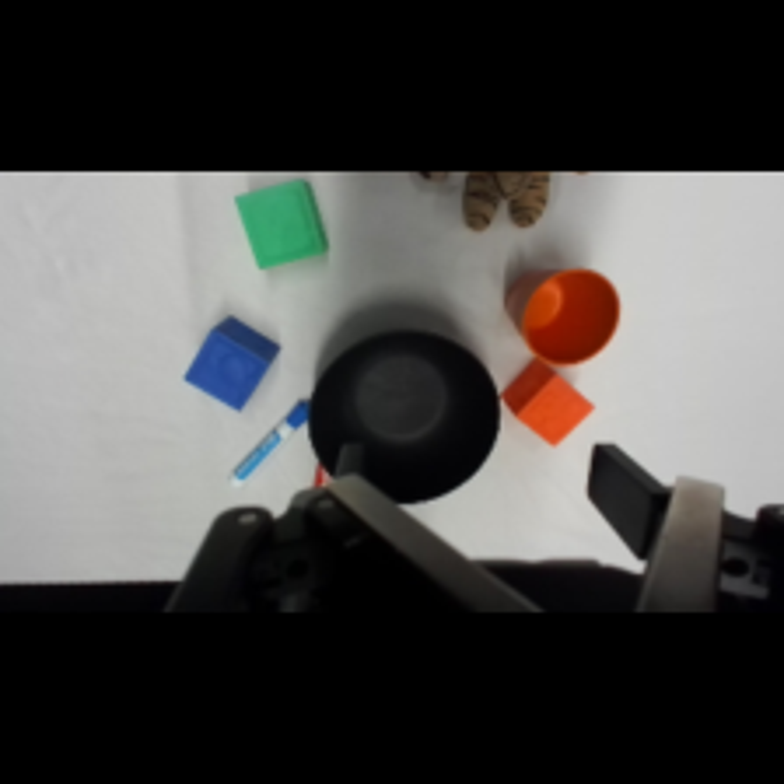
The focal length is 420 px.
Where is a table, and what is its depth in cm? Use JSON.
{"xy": [106, 351], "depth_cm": 40.9}
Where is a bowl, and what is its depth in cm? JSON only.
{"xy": [407, 418], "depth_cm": 44.5}
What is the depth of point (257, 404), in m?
0.436
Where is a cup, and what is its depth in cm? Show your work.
Location: (568, 313)
Endpoints: (570, 271), (570, 362)
Span in the image = 362 - 271 = 91 px
Actual span ≈ 8.2 cm
Depth = focal length * actual span / span in the image = 420 * 8.2 / 91 = 37.8 cm
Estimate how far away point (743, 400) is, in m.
0.467
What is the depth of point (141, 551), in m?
0.492
